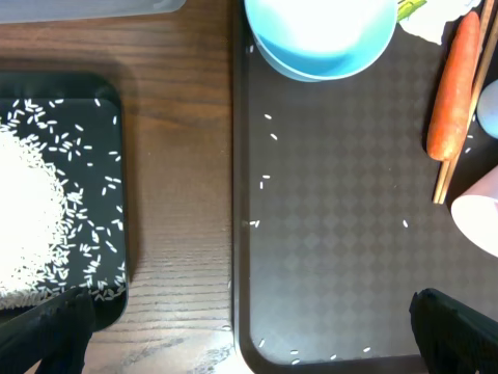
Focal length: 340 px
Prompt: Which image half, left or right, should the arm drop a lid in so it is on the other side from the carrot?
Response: left

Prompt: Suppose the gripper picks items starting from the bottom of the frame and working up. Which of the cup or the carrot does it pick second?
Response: the carrot

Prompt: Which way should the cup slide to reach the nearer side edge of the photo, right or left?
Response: right

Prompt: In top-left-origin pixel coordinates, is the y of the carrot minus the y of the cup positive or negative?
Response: negative

